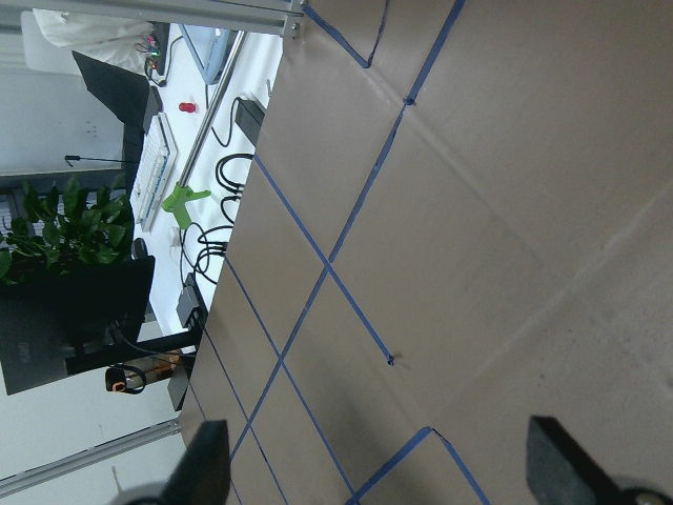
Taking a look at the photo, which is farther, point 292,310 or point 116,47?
point 116,47

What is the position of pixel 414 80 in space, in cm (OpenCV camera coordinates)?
(7.6, -17.2, 49.0)

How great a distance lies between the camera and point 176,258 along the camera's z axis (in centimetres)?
139.2

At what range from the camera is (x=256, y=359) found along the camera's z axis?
0.902 metres

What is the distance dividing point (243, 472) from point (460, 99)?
0.914 meters

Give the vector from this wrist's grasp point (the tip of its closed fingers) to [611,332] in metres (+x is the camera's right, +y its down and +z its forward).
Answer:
(0.197, 0.004, 0.214)

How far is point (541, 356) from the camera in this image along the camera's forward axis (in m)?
0.426

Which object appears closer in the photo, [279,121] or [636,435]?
[636,435]

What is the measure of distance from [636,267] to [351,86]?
35.6 cm

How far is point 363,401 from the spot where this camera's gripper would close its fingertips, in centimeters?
50.9

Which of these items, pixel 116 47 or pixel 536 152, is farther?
pixel 116 47

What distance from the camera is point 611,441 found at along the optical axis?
1.274 feet

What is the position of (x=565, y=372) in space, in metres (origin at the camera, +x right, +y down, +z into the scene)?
(0.190, 0.101, 0.411)

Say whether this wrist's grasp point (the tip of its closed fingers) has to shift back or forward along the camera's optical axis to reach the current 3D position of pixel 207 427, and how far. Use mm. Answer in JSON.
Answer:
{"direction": "back", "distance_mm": 21}

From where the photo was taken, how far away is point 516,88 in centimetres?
40.4

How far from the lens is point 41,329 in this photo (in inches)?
41.84

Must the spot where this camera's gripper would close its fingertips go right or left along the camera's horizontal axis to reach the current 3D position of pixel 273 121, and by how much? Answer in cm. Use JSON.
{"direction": "left", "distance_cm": 10.6}

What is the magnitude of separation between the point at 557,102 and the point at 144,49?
121.7 centimetres

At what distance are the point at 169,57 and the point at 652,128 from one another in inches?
44.53

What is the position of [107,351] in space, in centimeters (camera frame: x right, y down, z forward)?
(-57.5, 24.8, 121.7)

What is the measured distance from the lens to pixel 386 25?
507mm

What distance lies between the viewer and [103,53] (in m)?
1.526

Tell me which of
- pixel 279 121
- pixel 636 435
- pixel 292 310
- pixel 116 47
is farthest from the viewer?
pixel 116 47

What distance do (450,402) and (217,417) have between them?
0.759 meters

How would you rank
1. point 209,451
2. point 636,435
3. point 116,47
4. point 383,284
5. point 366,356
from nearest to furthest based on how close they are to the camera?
point 209,451 < point 636,435 < point 383,284 < point 366,356 < point 116,47

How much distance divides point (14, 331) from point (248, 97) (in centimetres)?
69.9

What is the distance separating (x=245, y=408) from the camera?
98.0 cm
